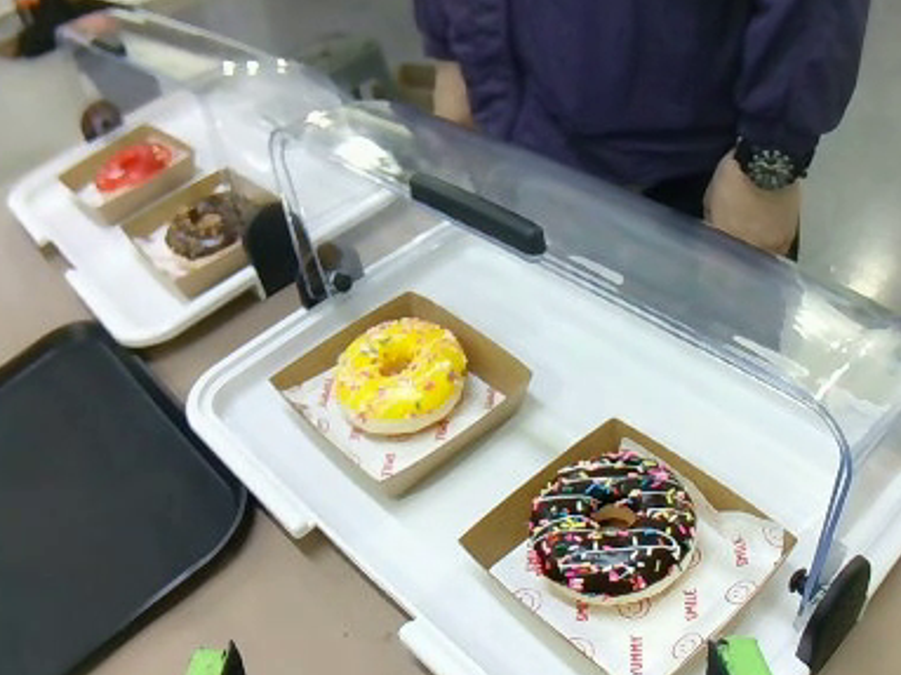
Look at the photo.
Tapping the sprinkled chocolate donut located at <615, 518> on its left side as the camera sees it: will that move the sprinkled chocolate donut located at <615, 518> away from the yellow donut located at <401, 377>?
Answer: yes
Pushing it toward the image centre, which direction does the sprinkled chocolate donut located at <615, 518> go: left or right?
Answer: left
